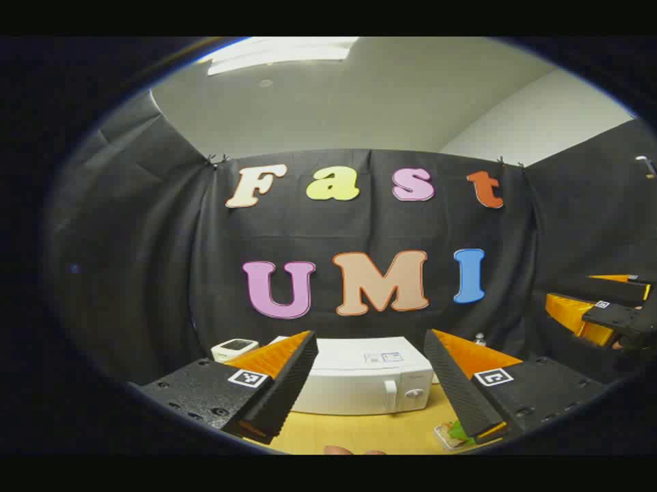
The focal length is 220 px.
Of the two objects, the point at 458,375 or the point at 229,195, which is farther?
the point at 229,195

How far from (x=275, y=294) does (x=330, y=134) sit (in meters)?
1.481

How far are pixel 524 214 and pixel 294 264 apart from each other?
0.984 metres

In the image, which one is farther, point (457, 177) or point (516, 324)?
point (457, 177)

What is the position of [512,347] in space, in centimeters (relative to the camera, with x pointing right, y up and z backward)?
(70.8, -47.0, -54.5)

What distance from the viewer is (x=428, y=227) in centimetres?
77.5

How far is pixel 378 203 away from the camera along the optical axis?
0.819 metres

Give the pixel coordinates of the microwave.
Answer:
[361,376]

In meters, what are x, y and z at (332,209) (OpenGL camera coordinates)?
(0.014, 0.159, -0.827)

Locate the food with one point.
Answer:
[454, 433]

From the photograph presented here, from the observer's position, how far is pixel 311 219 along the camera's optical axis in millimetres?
835

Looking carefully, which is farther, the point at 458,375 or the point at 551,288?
the point at 551,288

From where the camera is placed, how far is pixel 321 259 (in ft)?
2.673

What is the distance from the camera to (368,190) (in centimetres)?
81.6

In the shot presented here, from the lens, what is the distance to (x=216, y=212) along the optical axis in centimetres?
89.8

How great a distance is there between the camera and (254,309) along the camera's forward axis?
0.817 metres

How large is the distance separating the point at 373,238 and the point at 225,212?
0.655m

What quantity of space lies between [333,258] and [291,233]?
201 millimetres

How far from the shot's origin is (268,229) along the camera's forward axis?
0.858 m
